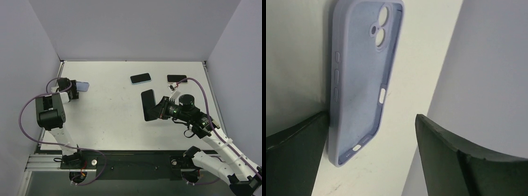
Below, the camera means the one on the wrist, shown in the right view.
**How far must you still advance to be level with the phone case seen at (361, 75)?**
3 cm

